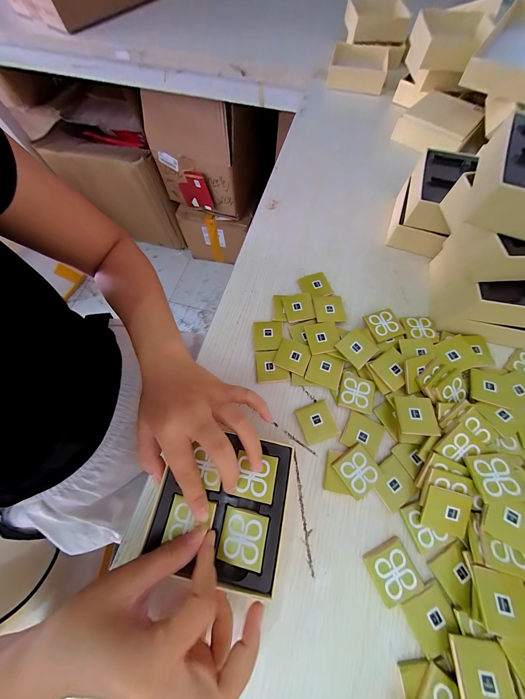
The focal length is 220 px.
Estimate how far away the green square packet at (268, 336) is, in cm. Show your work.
Opposite edges: (252, 336), (283, 336)
True span ~ 3.6 cm
Span in the image = 283 - 252 = 31 px
Distance from the camera = focal length * true span / span in the image = 220 * 3.6 / 31 = 25.5 cm
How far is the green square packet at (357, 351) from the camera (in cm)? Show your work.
Opposite edges: (345, 335), (369, 360)
True span ~ 3.8 cm
Span in the image = sqrt((369 - 345)**2 + (360 - 335)**2) = 35 px
Distance from the camera = focal length * true span / span in the image = 220 * 3.8 / 35 = 23.9 cm
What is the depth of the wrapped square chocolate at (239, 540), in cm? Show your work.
Opposite edges: (250, 511), (237, 567)
True span ~ 4.5 cm
Span in the image = sqrt((250 - 237)**2 + (567 - 511)**2) = 57 px
Distance from the camera = focal length * true span / span in the image = 220 * 4.5 / 57 = 17.4 cm
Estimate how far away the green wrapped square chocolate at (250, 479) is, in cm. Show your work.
Opposite edges: (263, 454), (256, 501)
True span ~ 4.1 cm
Span in the image = sqrt((263 - 256)**2 + (501 - 454)**2) = 48 px
Distance from the camera = focal length * true span / span in the image = 220 * 4.1 / 48 = 18.8 cm
